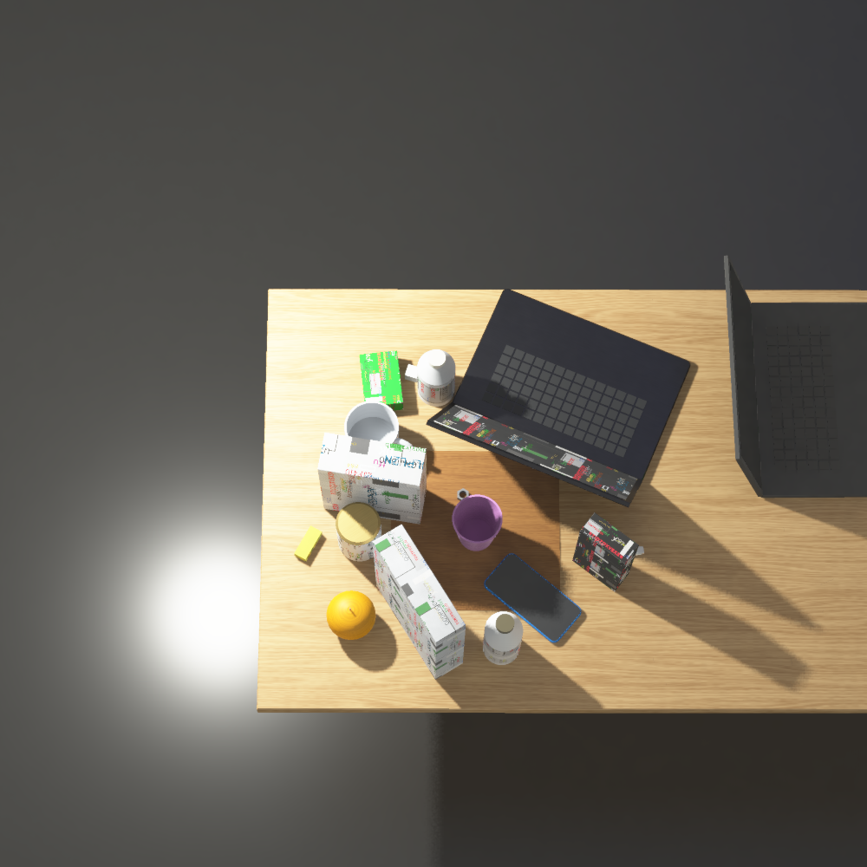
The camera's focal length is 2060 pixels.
Check whether the distance from the camera to the block @ (308, 544) is below 5.6 m. (yes/no)
Answer: yes
Need depth of the box @ (419, 602) from the camera. (in m) Just the number.
Answer: 3.17
please estimate depth for the laptop @ (565, 397)
(in m) Just the number.
Answer: 3.56
farther from camera: the surface at (505, 175) or the surface at (798, 431)?
Answer: surface at (505, 175)
Compute the norm of the vector from the laptop @ (565, 397) to the surface at (450, 320). (in m) Just the number.
Answer: 0.25
